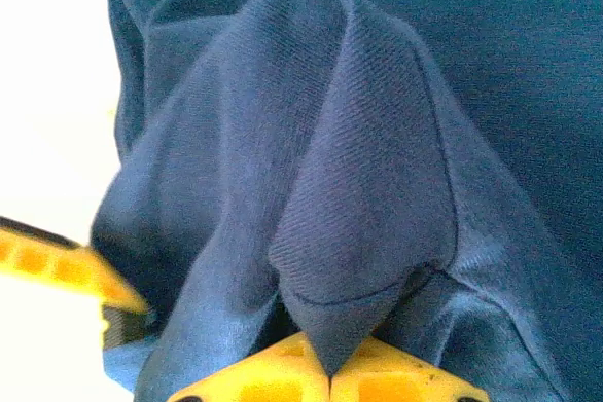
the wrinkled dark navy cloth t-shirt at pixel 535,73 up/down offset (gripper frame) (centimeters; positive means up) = 5.7
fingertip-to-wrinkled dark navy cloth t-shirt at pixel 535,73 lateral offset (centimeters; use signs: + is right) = 5.3
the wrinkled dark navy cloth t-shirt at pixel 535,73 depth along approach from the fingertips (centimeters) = 3.9
